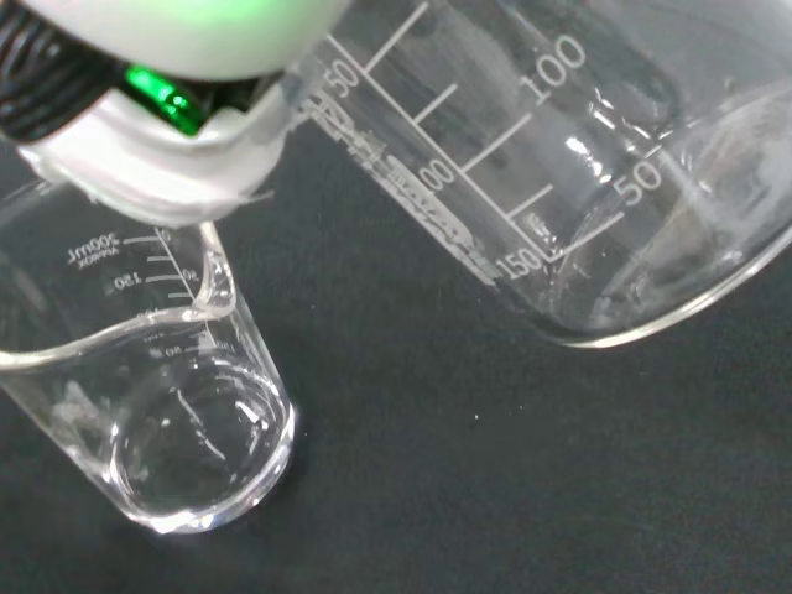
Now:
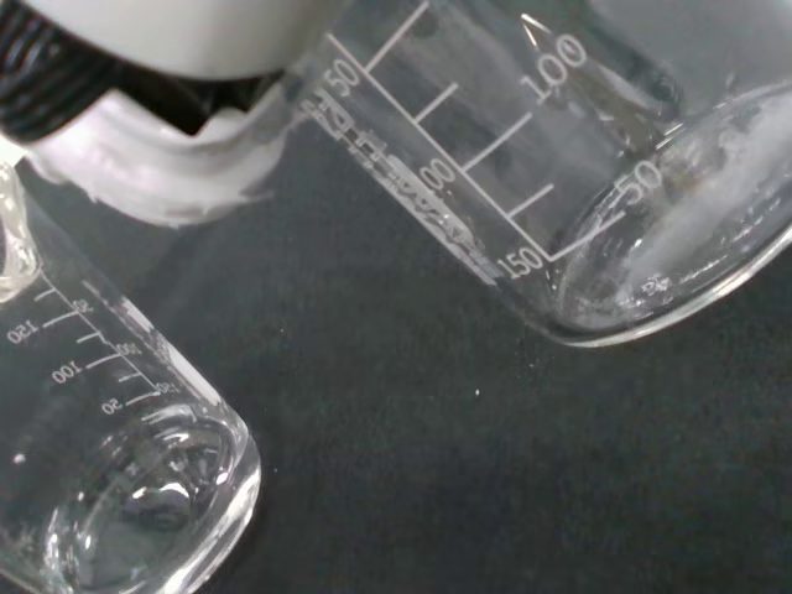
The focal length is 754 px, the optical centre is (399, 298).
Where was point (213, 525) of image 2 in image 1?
[258, 472]
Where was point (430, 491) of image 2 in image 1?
[433, 487]
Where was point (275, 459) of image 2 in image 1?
[305, 425]
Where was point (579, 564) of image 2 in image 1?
[538, 570]
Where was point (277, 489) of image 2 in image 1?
[308, 452]
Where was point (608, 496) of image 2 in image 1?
[564, 525]
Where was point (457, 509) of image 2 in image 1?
[453, 506]
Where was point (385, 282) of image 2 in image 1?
[407, 291]
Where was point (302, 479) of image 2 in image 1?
[329, 449]
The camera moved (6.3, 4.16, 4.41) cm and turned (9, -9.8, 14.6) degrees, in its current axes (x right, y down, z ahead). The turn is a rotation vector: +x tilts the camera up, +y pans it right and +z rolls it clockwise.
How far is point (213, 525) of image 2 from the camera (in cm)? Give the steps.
Match in image 1: (258, 472)
Lens distortion: small
With the camera's turn undone = (258, 472) rotated by (-9, 9.8, -14.6) degrees = (449, 614)
Disparity in x = 449 - 213 = 236 px
Pixels from centre = 449 - 399 = 50 px
Depth = (focal length * move right - pixels from centre * move ahead) / disparity = (754 * 6.3 - 50 * 4.41) / 236 = (4750.2 - 220.5) / 236 = 4529.7 / 236 = 19.2 cm
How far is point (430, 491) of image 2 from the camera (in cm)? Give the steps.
Match in image 1: (433, 487)
Lens distortion: small
With the camera's turn undone = (433, 487) rotated by (-9, 9.8, -14.6) degrees = (636, 592)
Disparity in x = 636 - 430 = 206 px
Pixels from centre = 636 - 399 = 237 px
Depth = (focal length * move right - pixels from centre * move ahead) / disparity = (754 * 6.3 - 237 * 4.41) / 206 = (4750.2 - 1045.17) / 206 = 3705.03 / 206 = 18.0 cm
